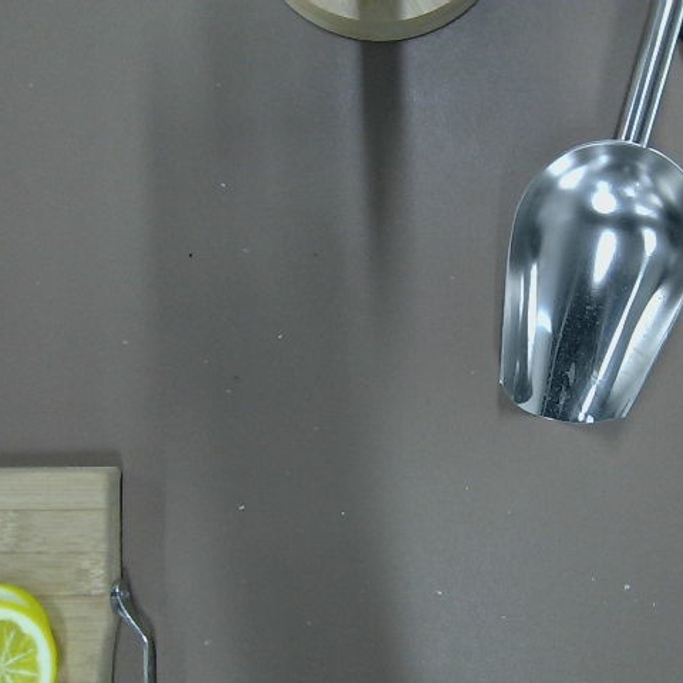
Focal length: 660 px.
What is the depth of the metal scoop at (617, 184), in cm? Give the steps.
Physical span ≈ 22.3 cm
Opposite edges: (577, 422), (642, 36)
Span in the image = √((642 − 577)² + (422 − 36)²) = 391 px
Distance from the camera = focal length × physical span / span in the image = 660 × 22.3 / 391 = 37.6 cm
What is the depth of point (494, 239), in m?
0.37
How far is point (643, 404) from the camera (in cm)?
37.1
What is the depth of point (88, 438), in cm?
36.5
